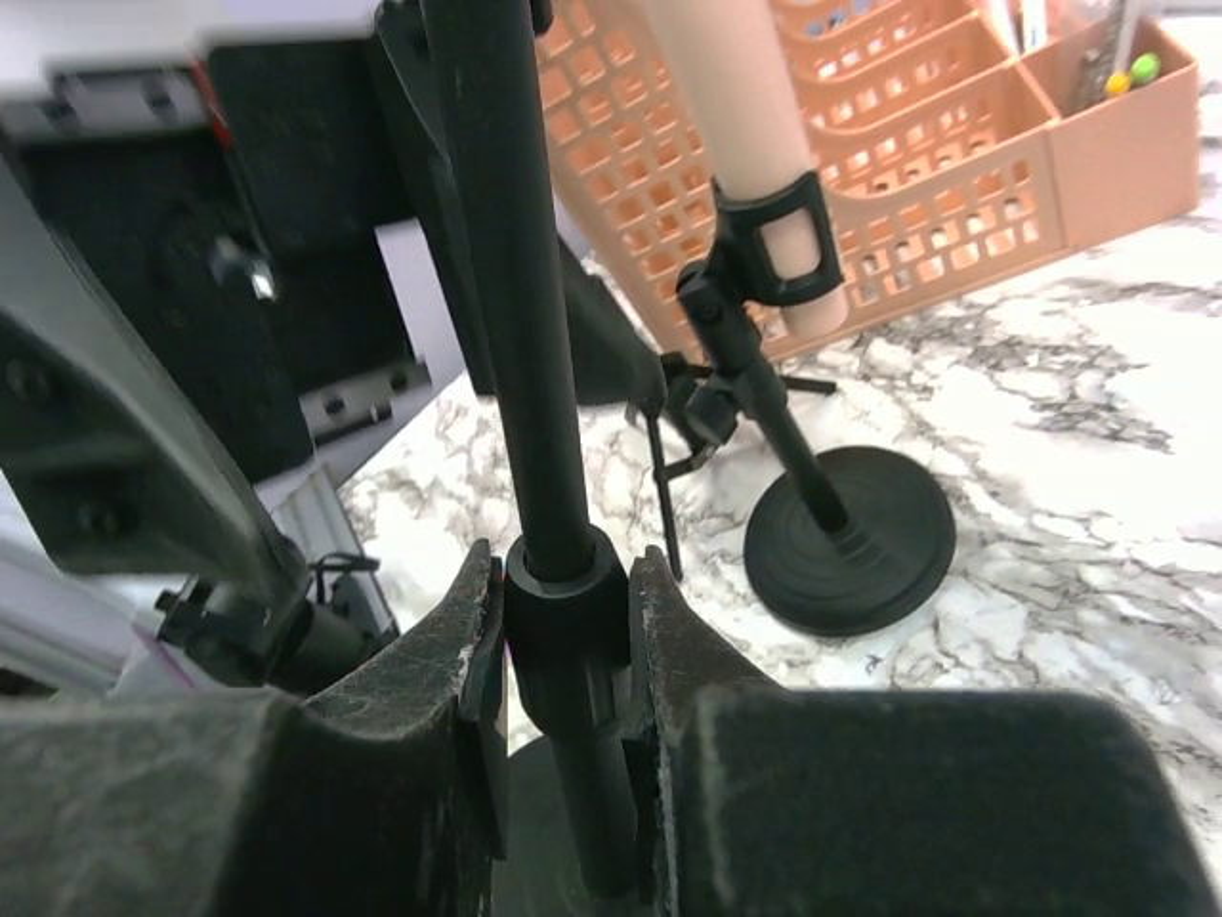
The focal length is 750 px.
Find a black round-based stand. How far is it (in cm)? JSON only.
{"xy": [850, 581], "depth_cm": 37.4}
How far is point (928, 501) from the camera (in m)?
0.383
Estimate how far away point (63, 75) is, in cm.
16.1
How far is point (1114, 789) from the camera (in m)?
0.031
